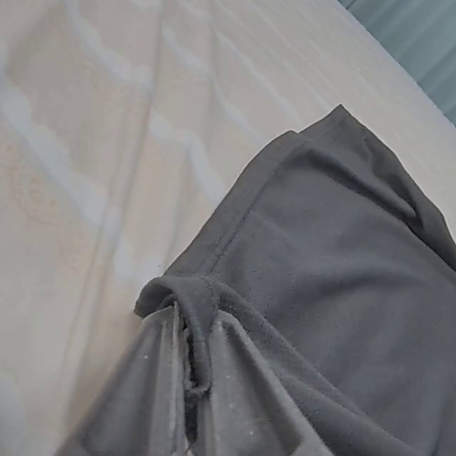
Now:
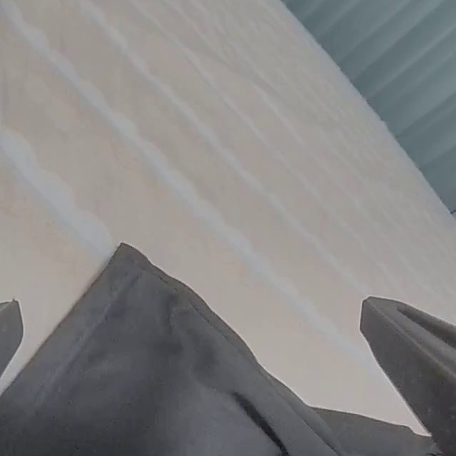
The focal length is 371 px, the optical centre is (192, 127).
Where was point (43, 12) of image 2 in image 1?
[232, 3]
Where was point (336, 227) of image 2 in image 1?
[423, 169]
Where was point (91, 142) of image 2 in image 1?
[278, 69]
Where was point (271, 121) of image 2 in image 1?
[369, 95]
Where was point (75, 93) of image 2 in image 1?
[262, 46]
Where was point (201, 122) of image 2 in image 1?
[328, 80]
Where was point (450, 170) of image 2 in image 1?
out of view
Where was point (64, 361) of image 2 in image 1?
[297, 146]
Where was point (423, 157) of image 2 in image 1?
out of view
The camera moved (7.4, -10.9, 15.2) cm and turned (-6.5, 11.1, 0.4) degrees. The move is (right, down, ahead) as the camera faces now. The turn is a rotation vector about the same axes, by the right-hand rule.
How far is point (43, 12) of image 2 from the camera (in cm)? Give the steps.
Match in image 1: (232, 3)
Lens distortion: too large to triangulate
Estimated depth: about 25.5 cm
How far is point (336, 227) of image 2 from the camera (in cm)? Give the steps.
Match in image 1: (423, 169)
Lens distortion: too large to triangulate
Estimated depth: about 38.4 cm
